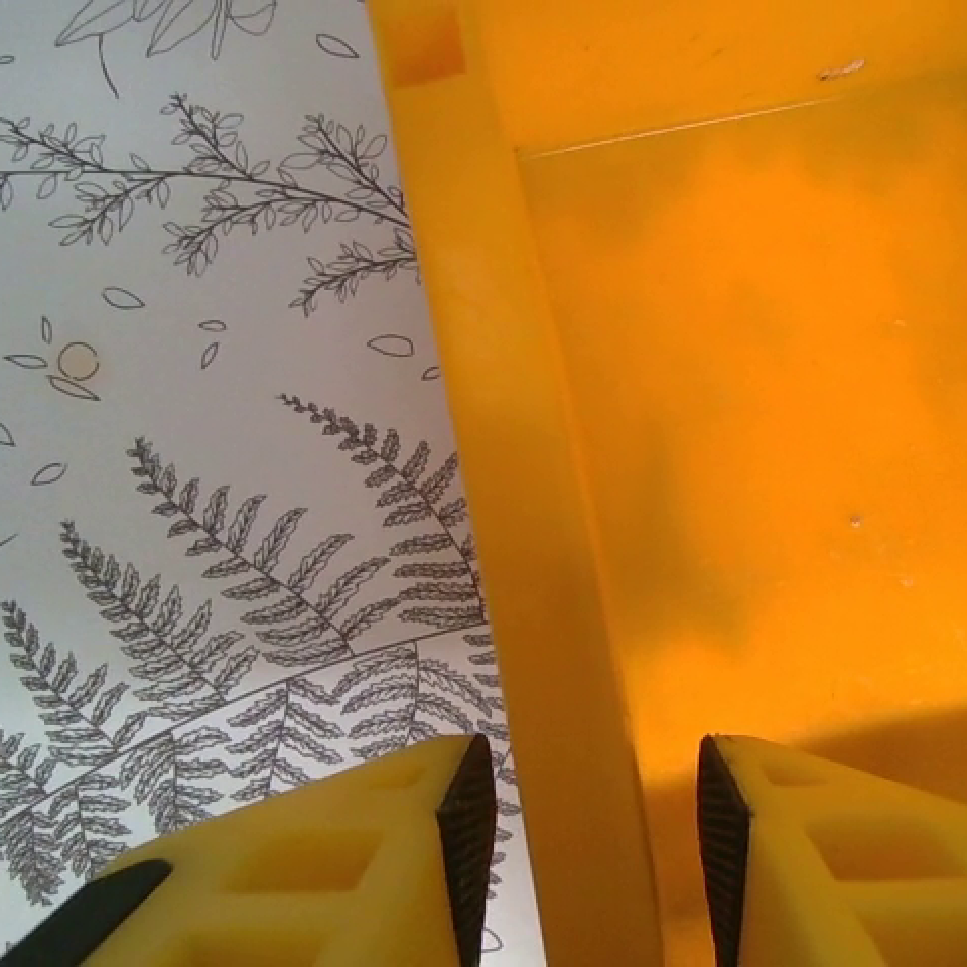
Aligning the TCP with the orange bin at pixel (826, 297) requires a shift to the right.
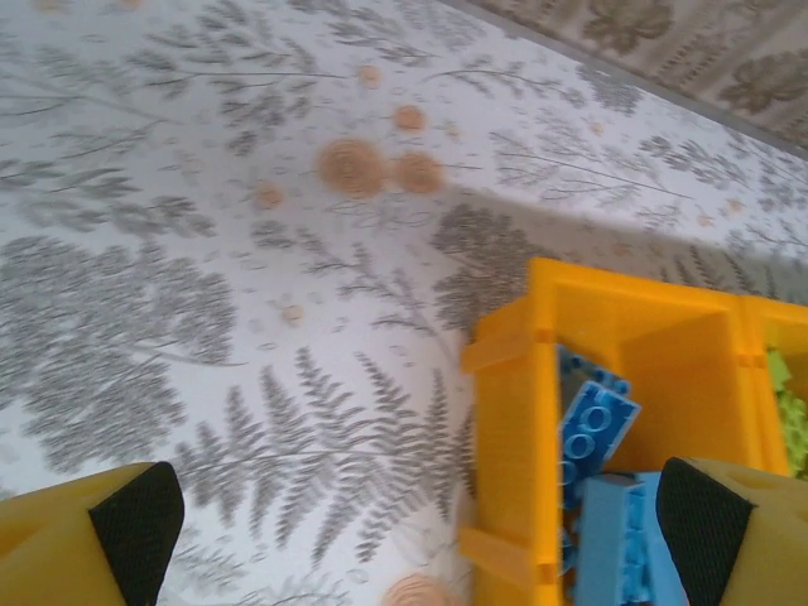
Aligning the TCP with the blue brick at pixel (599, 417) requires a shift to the right.
